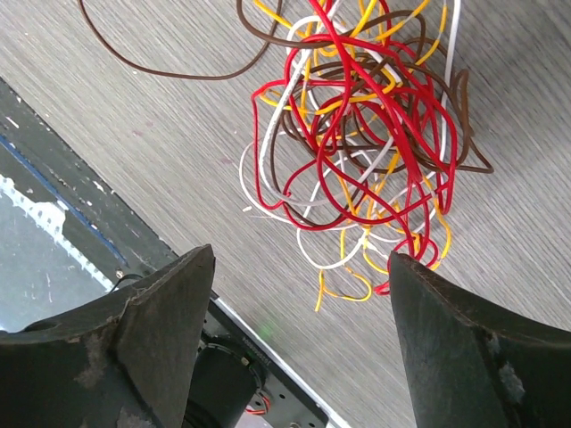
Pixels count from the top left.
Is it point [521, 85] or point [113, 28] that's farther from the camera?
point [113, 28]
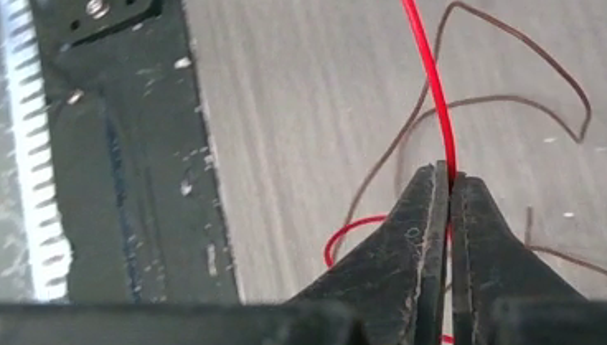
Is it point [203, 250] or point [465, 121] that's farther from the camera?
point [203, 250]
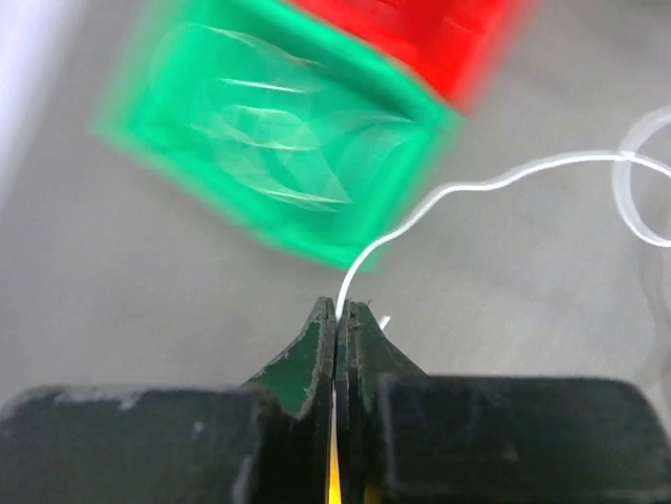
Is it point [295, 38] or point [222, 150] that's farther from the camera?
point [222, 150]
